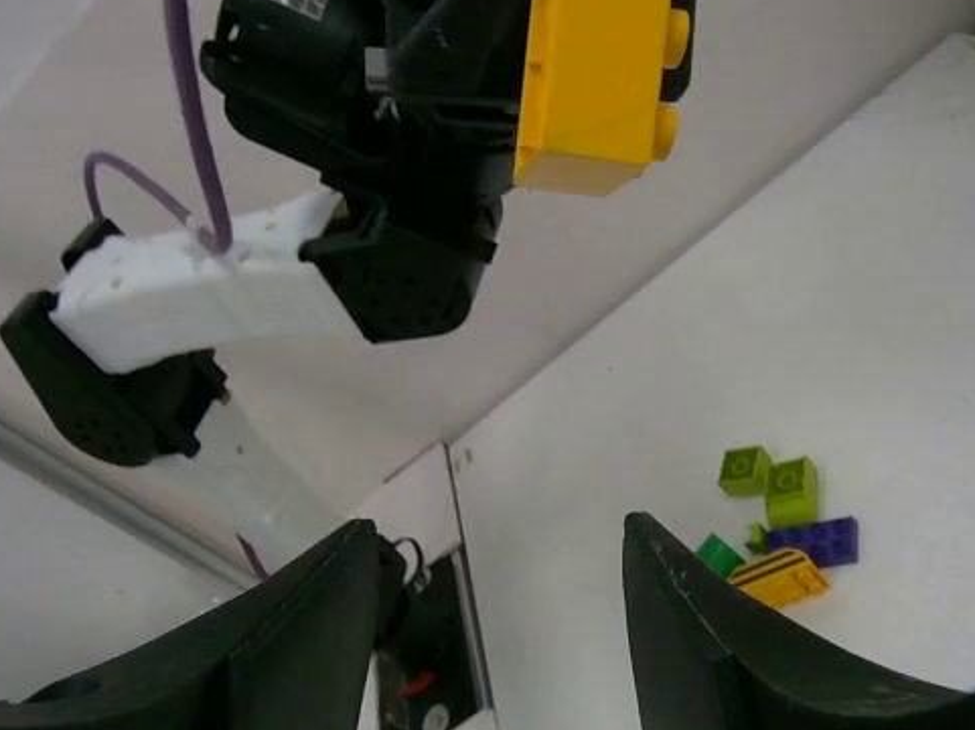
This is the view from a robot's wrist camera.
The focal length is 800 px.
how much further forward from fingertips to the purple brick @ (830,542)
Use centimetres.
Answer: Around 19.8 centimetres
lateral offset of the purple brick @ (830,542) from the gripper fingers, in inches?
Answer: 8.1 inches right
